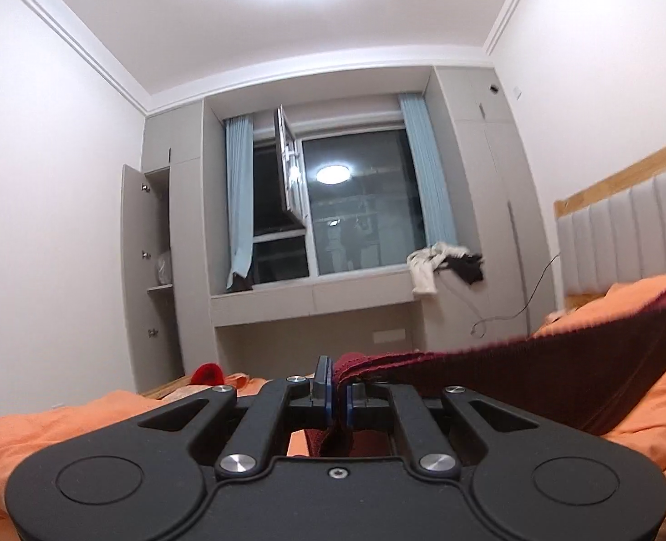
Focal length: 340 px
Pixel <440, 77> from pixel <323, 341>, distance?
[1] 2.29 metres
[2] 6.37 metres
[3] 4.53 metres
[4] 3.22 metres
1
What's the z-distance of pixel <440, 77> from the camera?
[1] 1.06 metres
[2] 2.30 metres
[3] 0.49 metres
2
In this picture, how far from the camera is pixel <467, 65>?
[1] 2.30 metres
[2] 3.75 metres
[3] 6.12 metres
1
